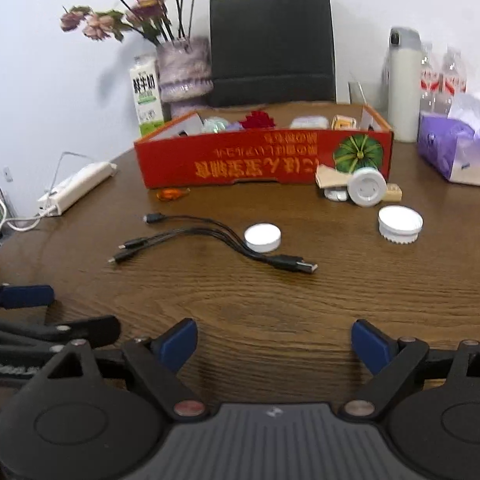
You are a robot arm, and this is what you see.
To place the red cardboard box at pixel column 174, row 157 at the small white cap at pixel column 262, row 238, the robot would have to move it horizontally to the right in the image.
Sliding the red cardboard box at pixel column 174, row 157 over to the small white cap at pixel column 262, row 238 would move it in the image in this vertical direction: down.
